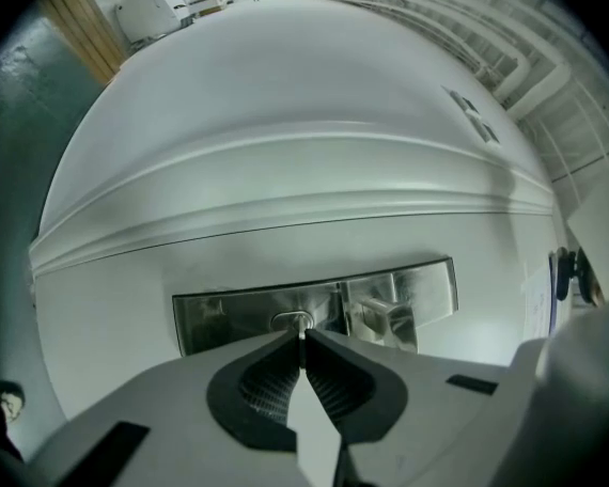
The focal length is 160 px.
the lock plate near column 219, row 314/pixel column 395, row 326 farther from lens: the lock plate near column 219, row 314
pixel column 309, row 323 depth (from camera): 132 mm
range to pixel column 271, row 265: 149 mm
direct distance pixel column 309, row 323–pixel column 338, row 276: 51 mm
